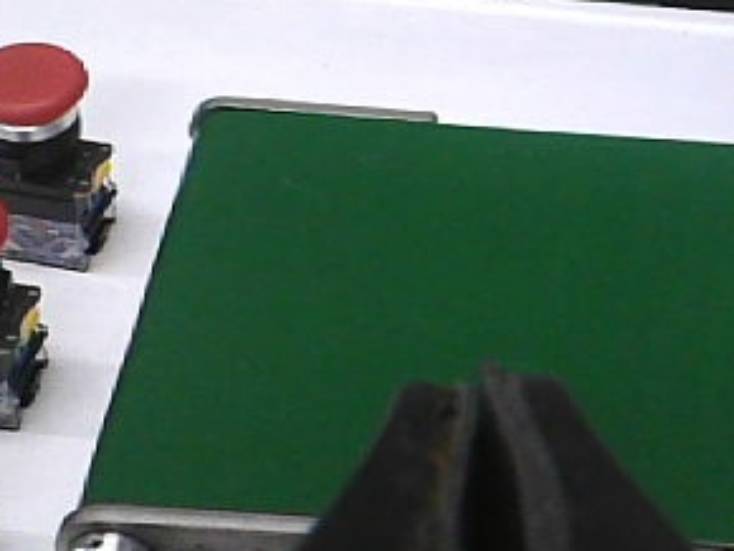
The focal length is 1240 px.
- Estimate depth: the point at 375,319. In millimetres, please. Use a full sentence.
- From where the picture was taken, the point at 375,319 is about 347 millimetres away.
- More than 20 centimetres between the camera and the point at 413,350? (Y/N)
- Y
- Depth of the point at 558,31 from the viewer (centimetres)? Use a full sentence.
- From where the picture was taken, the point at 558,31 is about 55.1 centimetres away.
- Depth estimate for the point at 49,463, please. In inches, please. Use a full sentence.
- The point at 49,463 appears at a camera distance of 15.7 inches.
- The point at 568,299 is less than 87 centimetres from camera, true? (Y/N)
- Y
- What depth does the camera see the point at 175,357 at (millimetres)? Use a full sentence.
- The camera sees the point at 175,357 at a depth of 337 millimetres.
